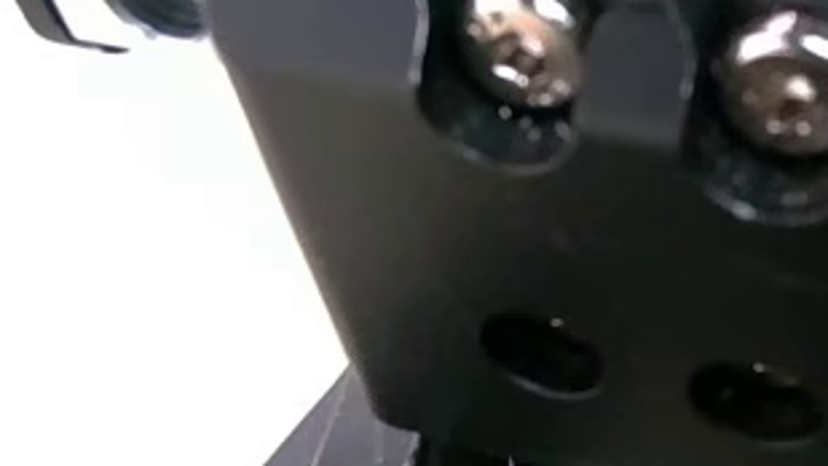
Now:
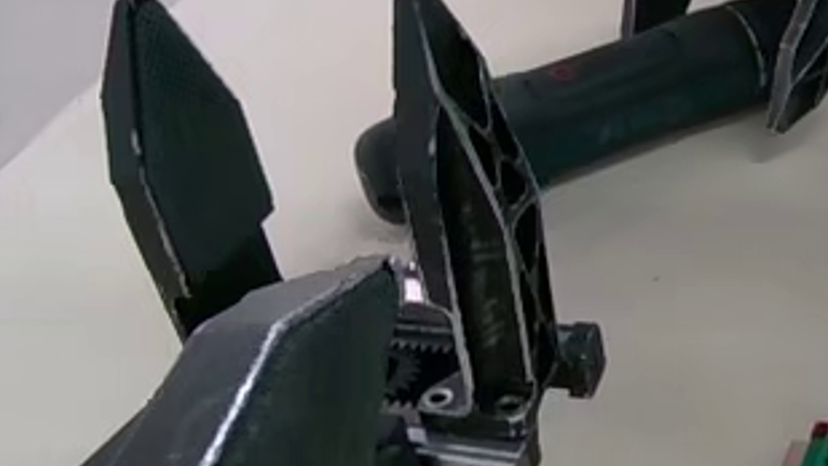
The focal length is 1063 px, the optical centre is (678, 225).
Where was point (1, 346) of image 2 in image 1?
out of view
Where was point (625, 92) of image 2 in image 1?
out of view
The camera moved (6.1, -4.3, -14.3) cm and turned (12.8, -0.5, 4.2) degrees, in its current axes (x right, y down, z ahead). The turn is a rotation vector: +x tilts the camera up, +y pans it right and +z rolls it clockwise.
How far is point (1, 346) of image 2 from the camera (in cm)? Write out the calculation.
Match in image 1: out of view, so can't triangulate
Estimated depth ≈ 33.8 cm
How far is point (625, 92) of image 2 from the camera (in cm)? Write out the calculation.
Match in image 1: out of view, so can't triangulate
Estimated depth ≈ 36.2 cm
